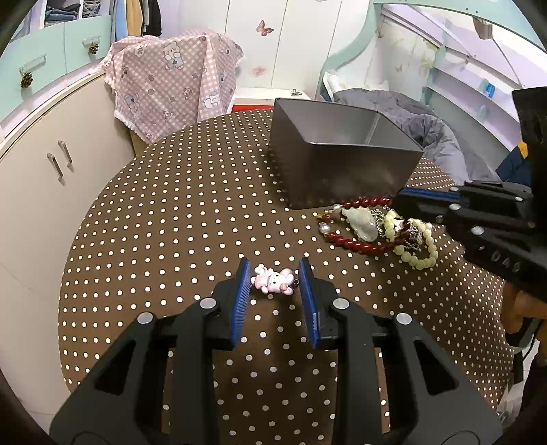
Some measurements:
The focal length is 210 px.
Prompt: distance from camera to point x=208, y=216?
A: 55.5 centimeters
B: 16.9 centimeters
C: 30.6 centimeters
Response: B

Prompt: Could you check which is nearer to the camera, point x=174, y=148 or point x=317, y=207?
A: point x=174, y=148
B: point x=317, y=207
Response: B

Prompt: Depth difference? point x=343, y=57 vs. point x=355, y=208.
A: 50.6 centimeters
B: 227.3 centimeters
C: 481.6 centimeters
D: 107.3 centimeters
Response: D

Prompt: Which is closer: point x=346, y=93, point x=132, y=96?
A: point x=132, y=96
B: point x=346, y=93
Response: A

